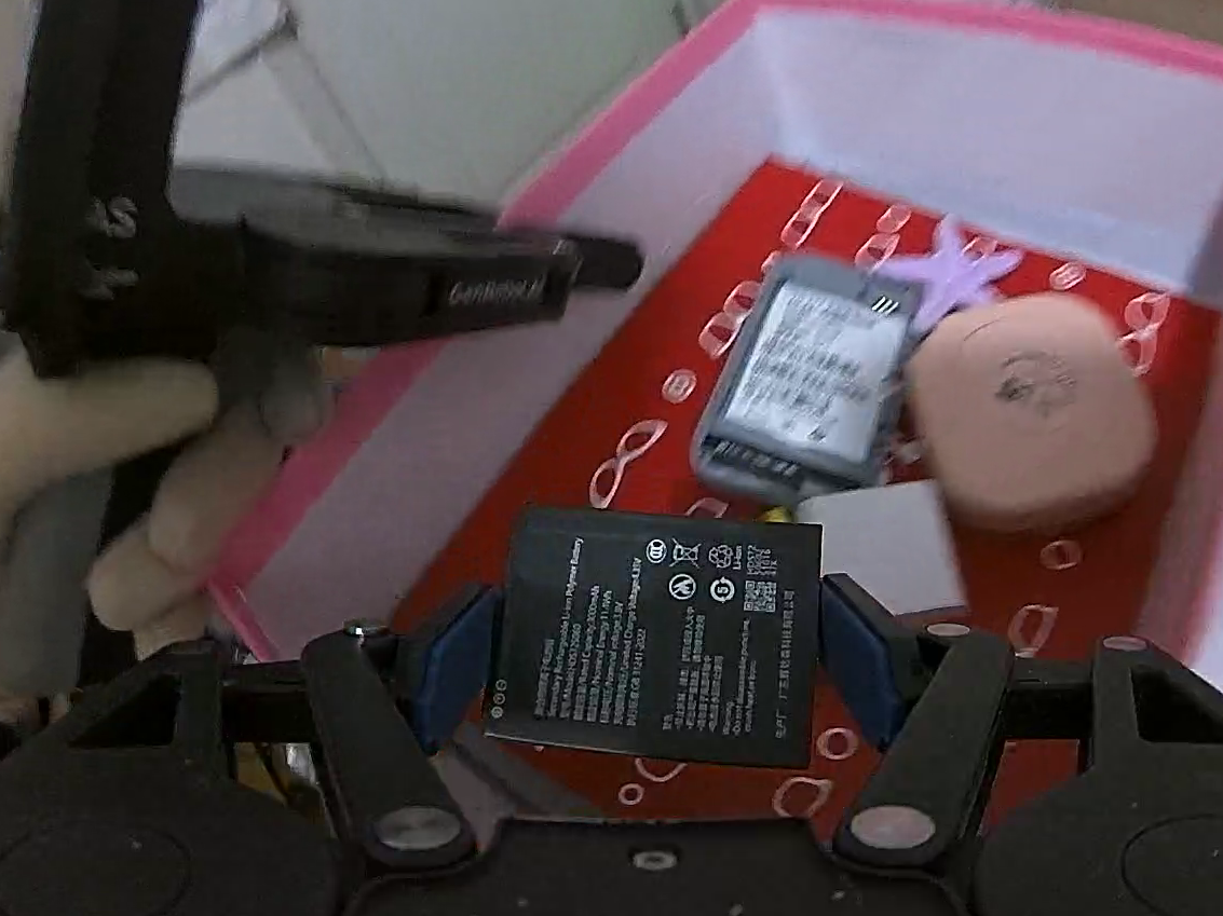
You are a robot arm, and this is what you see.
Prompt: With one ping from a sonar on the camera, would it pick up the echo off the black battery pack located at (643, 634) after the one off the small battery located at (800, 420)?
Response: No.

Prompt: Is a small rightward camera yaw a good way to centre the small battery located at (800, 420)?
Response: Yes.

